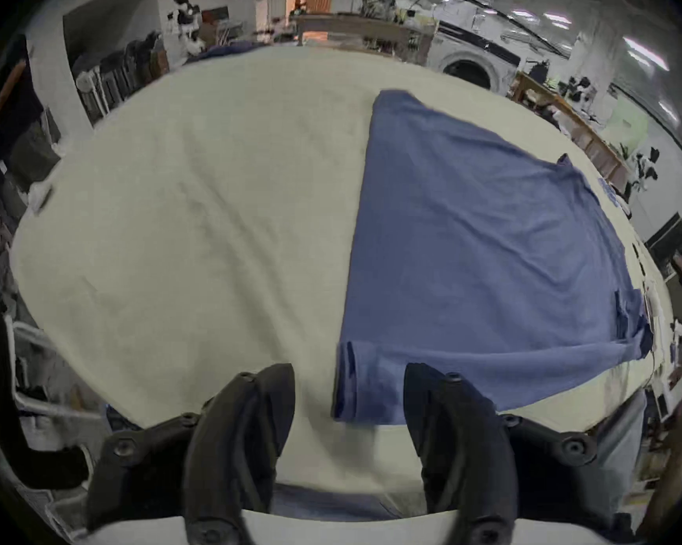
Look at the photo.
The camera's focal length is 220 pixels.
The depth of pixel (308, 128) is 23.9 cm.
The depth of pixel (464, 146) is 27.5 cm.
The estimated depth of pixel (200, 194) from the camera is 17.3 cm.
